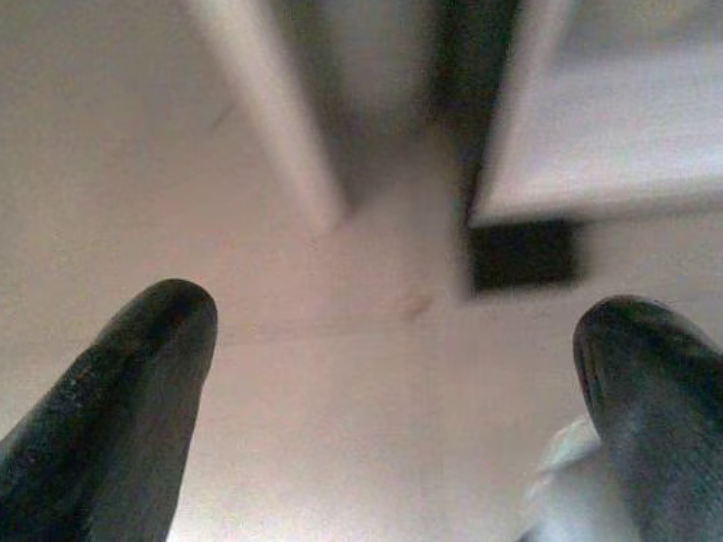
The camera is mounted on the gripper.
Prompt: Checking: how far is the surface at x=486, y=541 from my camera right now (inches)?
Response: I'd say 21.1 in.

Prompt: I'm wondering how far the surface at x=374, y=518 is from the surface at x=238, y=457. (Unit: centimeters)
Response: Roughly 14.5 cm in a straight line.

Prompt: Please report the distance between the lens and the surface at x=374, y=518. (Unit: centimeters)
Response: The camera is 55.0 cm from the surface at x=374, y=518.

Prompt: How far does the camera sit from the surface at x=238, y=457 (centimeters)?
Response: It's about 57.5 cm away.

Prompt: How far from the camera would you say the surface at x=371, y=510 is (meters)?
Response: Looks like 0.552 m.

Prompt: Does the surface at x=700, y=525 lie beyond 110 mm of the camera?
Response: nope

